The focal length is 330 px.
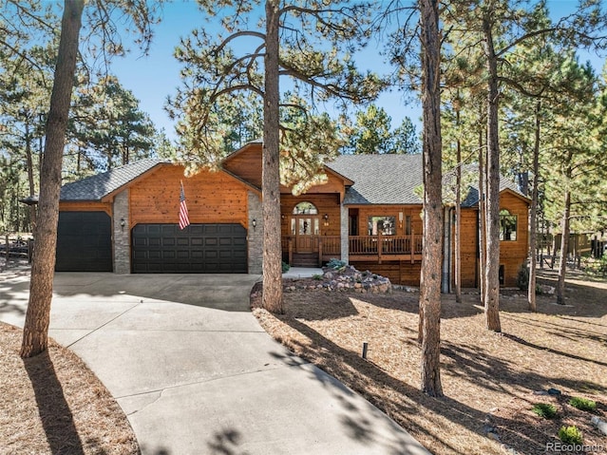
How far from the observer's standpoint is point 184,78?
27.8 feet

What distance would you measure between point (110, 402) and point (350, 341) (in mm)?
4223

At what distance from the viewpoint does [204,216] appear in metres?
13.0

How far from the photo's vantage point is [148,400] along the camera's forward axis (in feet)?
13.1

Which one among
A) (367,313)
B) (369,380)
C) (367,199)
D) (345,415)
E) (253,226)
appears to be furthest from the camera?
(367,199)

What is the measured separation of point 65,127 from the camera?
5087mm

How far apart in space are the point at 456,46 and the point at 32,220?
2394 cm

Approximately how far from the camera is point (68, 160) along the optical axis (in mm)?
31657

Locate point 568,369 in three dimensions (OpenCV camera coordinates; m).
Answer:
(5.43, 2.90, 6.85)

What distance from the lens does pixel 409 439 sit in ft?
11.5

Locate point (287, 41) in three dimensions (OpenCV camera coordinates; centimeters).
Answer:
(-42, -488, 876)

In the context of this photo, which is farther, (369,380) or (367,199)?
(367,199)

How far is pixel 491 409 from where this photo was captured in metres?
4.62

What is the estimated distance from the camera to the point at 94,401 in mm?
3896

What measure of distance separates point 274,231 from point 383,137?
2723cm

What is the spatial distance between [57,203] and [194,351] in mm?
3096

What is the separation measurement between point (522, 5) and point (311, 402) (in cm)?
998

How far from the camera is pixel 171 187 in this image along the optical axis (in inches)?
508

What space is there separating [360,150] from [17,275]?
89.0 ft

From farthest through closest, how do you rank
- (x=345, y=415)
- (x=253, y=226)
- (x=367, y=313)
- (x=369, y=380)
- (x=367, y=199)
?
(x=367, y=199)
(x=253, y=226)
(x=367, y=313)
(x=369, y=380)
(x=345, y=415)

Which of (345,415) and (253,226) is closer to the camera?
(345,415)

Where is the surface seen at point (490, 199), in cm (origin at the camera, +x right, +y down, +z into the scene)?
(498, -73, 888)
